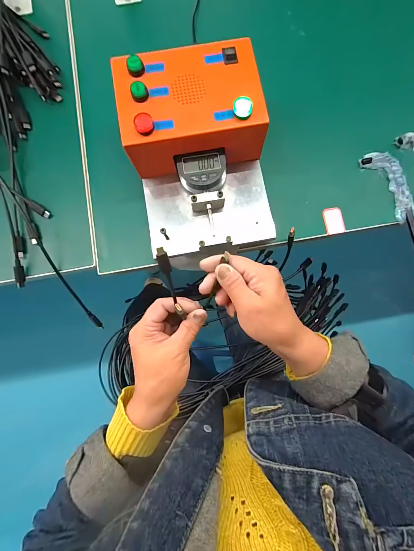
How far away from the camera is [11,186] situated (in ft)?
1.130

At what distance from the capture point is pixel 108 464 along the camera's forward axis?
10.15 inches

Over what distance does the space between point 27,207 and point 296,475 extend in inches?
15.72

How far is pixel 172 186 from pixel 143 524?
1.008 feet

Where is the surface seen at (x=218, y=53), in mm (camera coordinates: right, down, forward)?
(13, -238, 270)

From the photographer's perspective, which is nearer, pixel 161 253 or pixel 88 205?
pixel 161 253

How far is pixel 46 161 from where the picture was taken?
35.7 centimetres

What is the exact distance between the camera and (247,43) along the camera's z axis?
0.896ft

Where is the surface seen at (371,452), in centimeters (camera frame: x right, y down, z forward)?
(11.7, 12.4, 18.1)

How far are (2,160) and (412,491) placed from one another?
1.785ft

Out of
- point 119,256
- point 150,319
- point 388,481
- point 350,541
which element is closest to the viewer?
point 350,541

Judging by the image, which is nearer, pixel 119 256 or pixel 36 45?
pixel 119 256

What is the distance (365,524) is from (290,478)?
0.042 metres

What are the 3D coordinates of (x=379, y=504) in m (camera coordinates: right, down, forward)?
(0.108, 0.142, 0.160)

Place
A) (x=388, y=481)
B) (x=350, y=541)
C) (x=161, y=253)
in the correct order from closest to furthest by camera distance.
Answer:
(x=350, y=541), (x=388, y=481), (x=161, y=253)

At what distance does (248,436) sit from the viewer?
0.217m

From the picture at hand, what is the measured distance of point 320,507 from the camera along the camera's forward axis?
15.4 centimetres

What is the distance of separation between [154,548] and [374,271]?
138.8 centimetres

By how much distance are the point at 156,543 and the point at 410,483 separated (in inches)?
6.22

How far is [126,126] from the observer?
26.1 cm

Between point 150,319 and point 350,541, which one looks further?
point 150,319

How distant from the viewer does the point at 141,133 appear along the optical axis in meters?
0.260

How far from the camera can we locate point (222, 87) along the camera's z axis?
0.266 metres
